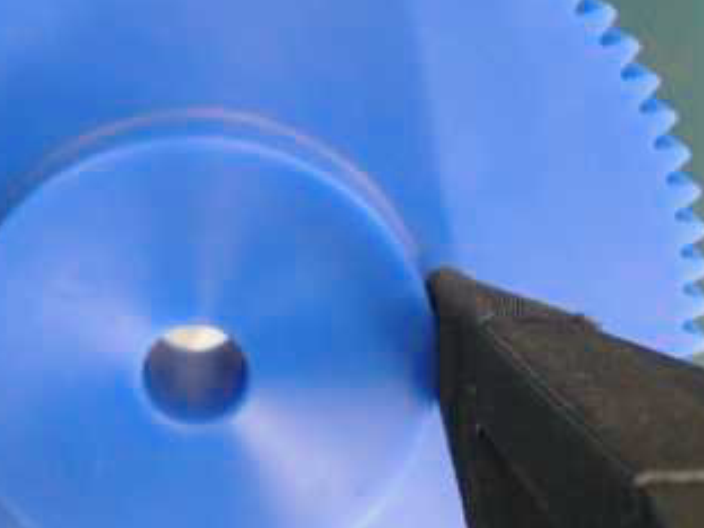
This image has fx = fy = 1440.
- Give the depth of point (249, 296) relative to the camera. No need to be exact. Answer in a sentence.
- Point (249, 296) has a depth from the camera of 15 cm.
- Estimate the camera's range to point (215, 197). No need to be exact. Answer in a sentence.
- In camera coordinates, point (215, 197) has a depth of 15 cm.
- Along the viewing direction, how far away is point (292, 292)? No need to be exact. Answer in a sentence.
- The range from the camera to point (292, 292) is 15 cm.
